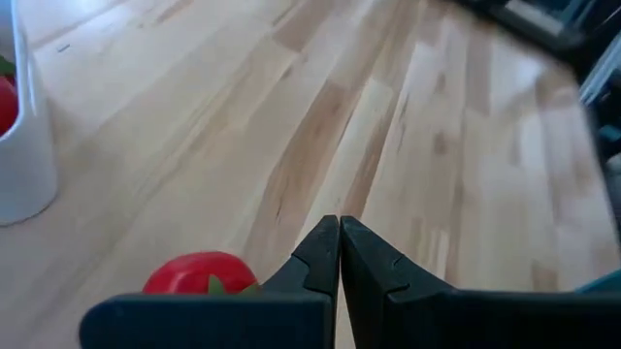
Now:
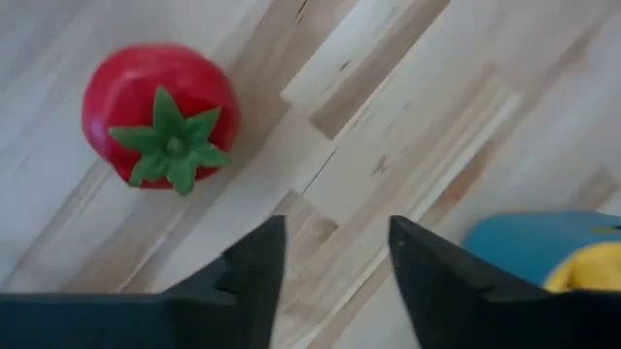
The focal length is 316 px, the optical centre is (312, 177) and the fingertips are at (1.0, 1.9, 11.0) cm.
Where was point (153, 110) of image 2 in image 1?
[208, 287]
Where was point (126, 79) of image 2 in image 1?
[181, 276]
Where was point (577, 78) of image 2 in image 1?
[472, 210]
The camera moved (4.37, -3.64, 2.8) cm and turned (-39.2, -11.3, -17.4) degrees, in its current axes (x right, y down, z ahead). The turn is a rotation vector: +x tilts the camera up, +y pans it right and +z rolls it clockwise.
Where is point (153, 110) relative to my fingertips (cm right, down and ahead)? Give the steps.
In image 1: (208, 287)
Lens distortion: small
Without the rotation = (208, 287) rotated by (39.2, 11.3, 17.4) degrees = (279, 38)
Parallax in x = 279 - 153 = 126 px
Pixels from centre = 279 - 312 = -33 px
Depth = (focal length * move right - pixels from centre * move ahead) / parallax = (316 * 4.37 - (-33) * 2.8) / 126 = (1380.92 - (-92.4)) / 126 = 1473.32 / 126 = 11.7 cm
Right of the camera = (x - centre x) * depth / focal length = (153 - 312) * 11.7 / 316 = -5.9 cm
Down from the camera = (y - centre y) * depth / focal length = (110 - 177) * 11.7 / 316 = -2.5 cm
From the fingertips = (right, down, depth) - fingertips = (-5.9, -2.5, 11.7) - (1.0, 1.9, 11.0) = (-6.9, -4.4, 0.7) cm
Between the fingers? no
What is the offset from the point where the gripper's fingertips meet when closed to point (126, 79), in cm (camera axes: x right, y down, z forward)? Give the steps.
In image 1: (181, 276)
Lens distortion: small
Without the rotation = (181, 276) rotated by (39.2, 11.3, 17.4) degrees = (256, 18)
Parallax in x = 256 - 126 = 130 px
Pixels from centre = 256 - 312 = -56 px
Depth = (focal length * move right - pixels from centre * move ahead) / parallax = (316 * 4.37 - (-56) * 2.8) / 130 = (1380.92 - (-156.8)) / 130 = 1537.72 / 130 = 11.8 cm
Right of the camera = (x - centre x) * depth / focal length = (126 - 312) * 11.8 / 316 = -6.9 cm
Down from the camera = (y - centre y) * depth / focal length = (79 - 177) * 11.8 / 316 = -3.7 cm
From the fingertips = (right, down, depth) - fingertips = (-6.9, -3.7, 11.8) - (1.0, 1.9, 11.0) = (-7.9, -5.6, 0.8) cm
Between the fingers? no
